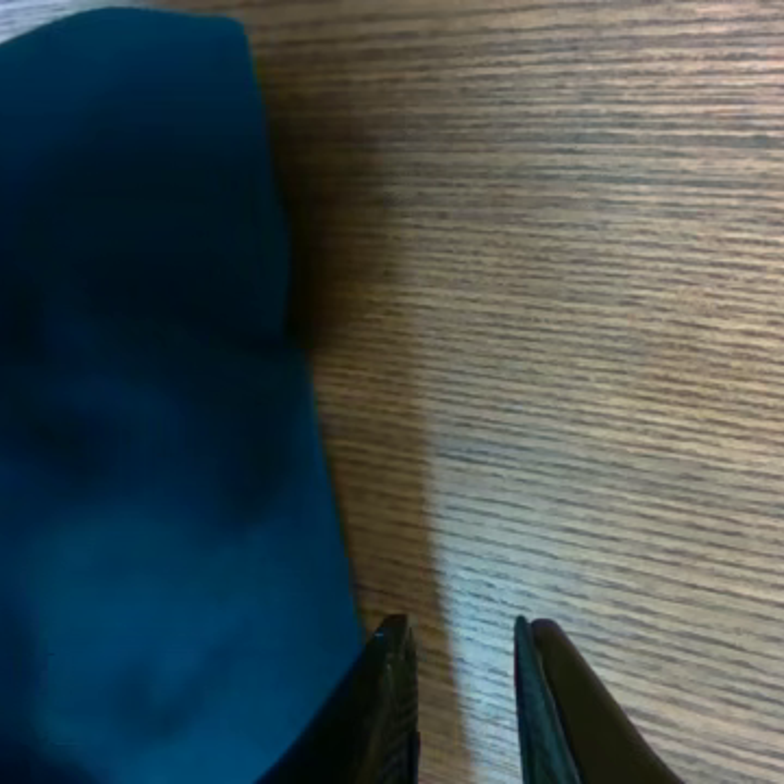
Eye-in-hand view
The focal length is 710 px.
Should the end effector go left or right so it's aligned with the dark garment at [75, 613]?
left
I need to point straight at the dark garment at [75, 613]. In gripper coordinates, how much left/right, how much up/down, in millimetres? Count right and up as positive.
-88, -36
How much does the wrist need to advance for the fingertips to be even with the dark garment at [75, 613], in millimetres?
46
